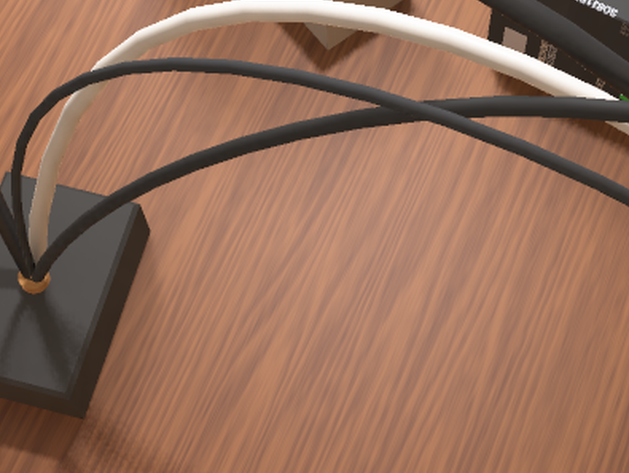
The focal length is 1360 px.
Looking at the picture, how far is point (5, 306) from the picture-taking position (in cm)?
58.0

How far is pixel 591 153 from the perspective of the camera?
0.635 m

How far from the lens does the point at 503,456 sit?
582 millimetres

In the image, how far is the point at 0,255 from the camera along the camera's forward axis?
59.0cm

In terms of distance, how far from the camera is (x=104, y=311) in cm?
58.4

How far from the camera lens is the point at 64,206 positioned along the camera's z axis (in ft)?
1.960

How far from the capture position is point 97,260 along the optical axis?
587mm

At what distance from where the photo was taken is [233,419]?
1.946 feet
